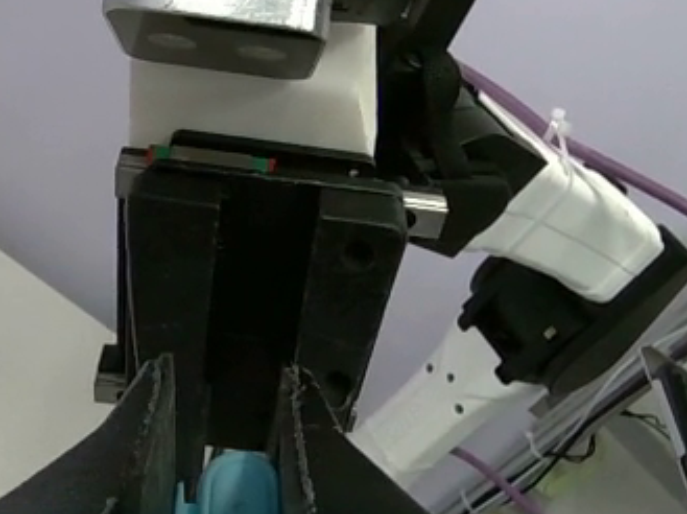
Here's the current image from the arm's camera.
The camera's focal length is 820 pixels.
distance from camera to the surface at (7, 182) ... 84.6 centimeters
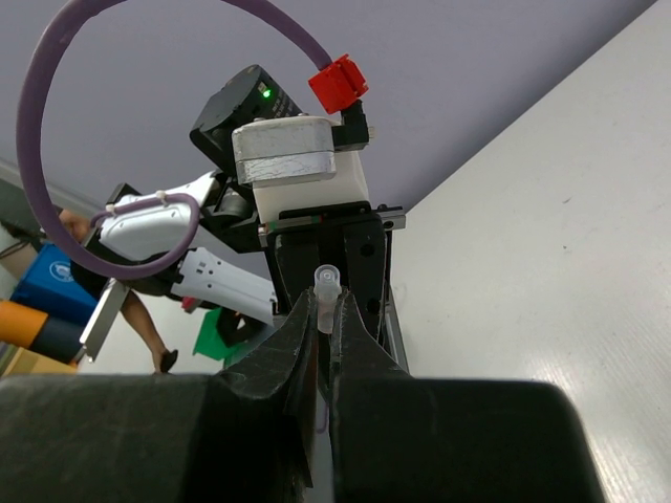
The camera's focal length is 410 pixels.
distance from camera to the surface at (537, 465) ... 3.0 centimeters
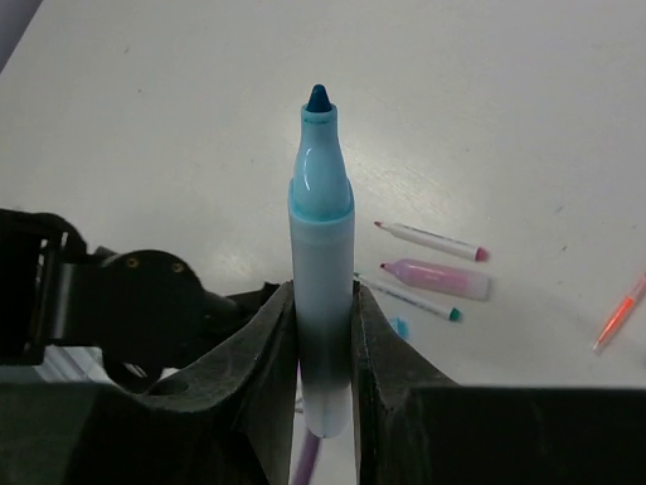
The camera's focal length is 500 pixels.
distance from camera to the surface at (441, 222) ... 48.0 centimeters
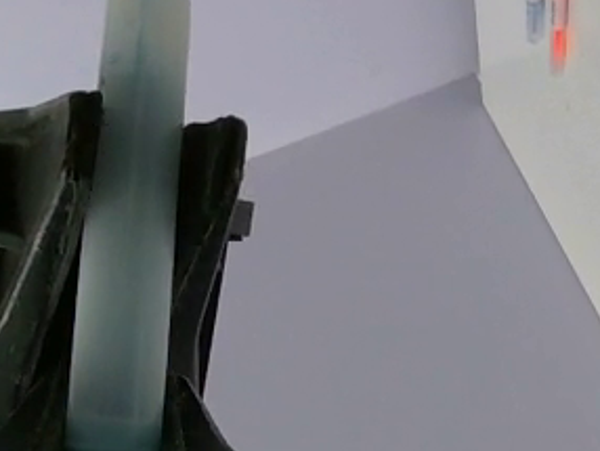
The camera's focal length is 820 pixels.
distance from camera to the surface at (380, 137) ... 99.9 centimeters
